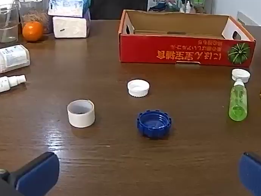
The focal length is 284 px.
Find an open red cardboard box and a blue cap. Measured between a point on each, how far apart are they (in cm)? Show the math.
Open red cardboard box: pixel (185, 53), depth ≈ 65.3 cm
Blue cap: pixel (153, 124), depth ≈ 44.8 cm
Offset in the image plane ≈ 15.7 cm
Depth offset = 65.3 − 44.8 = 20.5 cm
Total distance = √(offset in the image plane² + depth offset²) = √(15.7² + 20.5²) = 25.8 cm
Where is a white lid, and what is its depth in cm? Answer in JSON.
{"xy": [138, 88], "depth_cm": 53.6}
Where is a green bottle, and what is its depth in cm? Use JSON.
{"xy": [237, 100], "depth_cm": 49.2}
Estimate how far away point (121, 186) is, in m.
0.344
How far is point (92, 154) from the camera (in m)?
0.391
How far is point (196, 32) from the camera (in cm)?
86.1
